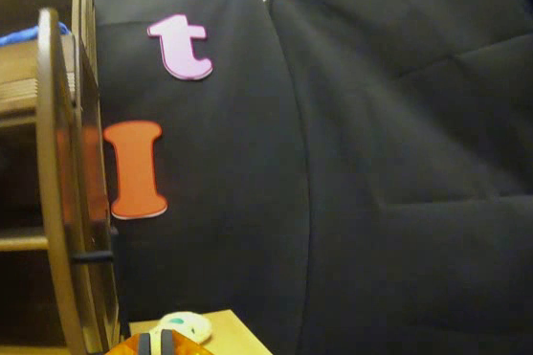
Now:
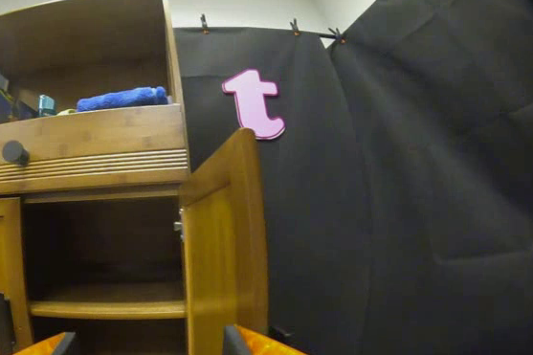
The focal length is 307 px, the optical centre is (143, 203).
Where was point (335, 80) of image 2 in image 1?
[270, 27]
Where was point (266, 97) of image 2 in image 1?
[193, 39]
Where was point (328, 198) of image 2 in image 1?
[259, 139]
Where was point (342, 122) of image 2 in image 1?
[275, 66]
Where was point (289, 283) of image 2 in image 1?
[220, 227]
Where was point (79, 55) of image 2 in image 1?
[6, 9]
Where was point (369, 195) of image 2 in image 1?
[306, 138]
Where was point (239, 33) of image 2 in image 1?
out of view
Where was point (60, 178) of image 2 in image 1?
out of view
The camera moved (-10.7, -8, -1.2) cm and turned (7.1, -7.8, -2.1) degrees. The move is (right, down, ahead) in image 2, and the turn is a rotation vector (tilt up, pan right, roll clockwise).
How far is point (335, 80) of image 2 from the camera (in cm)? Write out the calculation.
Match in image 1: (270, 27)
Lens distortion: too large to triangulate
Depth by eye ≈ 88.5 cm
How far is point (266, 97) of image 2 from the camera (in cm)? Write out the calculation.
Match in image 1: (193, 39)
Lens distortion: too large to triangulate
Depth by eye ≈ 91.6 cm
